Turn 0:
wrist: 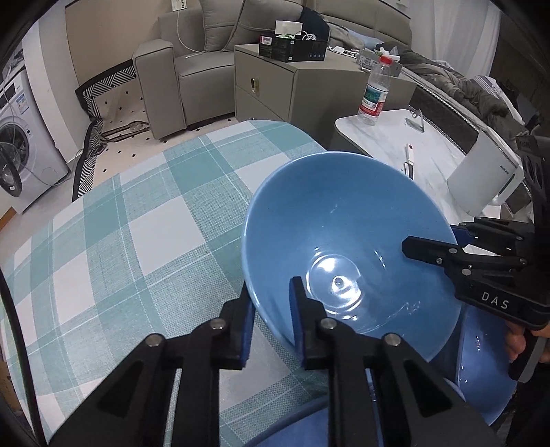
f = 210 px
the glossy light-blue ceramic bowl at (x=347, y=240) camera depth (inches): 7.5
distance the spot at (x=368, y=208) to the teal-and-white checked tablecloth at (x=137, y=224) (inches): 9.9
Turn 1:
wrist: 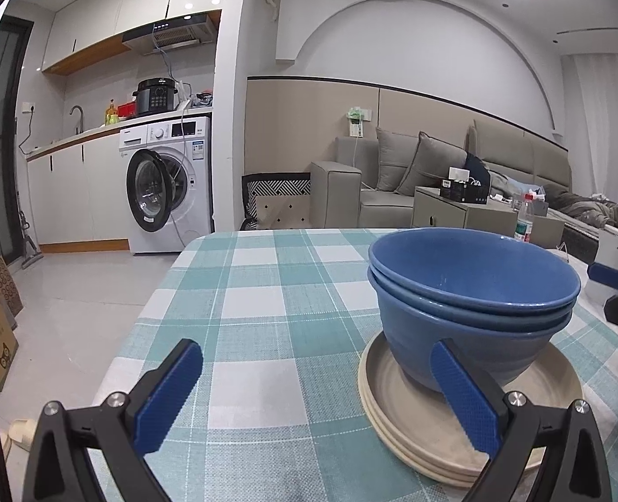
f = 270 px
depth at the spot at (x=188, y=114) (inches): 53.7
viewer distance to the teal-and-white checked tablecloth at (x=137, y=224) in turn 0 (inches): 8.3
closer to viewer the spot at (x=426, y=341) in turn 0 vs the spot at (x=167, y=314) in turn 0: spot at (x=426, y=341) in turn 0
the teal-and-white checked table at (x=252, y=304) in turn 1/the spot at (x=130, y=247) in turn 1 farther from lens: spot at (x=130, y=247) in turn 1
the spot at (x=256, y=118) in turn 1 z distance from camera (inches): 74.3
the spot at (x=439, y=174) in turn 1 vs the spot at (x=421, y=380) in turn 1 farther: spot at (x=439, y=174) in turn 1
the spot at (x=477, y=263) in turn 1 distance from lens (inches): 9.0
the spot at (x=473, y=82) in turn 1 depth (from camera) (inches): 74.0
